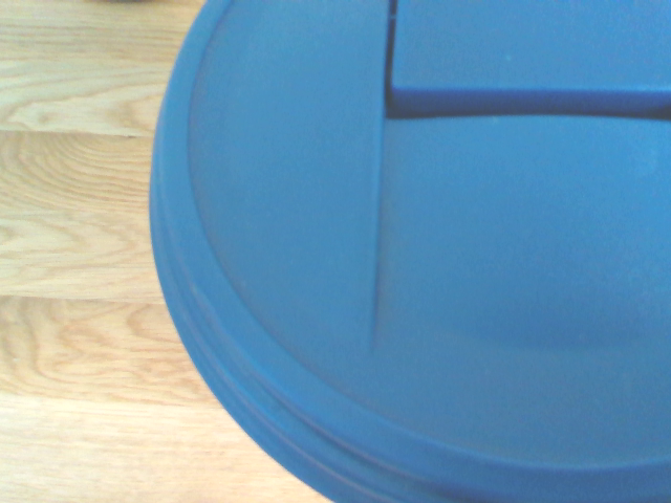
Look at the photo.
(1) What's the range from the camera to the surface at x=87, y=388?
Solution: 34 centimeters
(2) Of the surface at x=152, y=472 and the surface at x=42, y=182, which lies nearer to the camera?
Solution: The surface at x=152, y=472
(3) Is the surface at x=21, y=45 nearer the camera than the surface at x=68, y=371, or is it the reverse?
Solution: The surface at x=68, y=371
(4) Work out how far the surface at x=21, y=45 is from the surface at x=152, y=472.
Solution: 30 centimeters
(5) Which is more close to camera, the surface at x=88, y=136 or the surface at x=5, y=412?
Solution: The surface at x=5, y=412
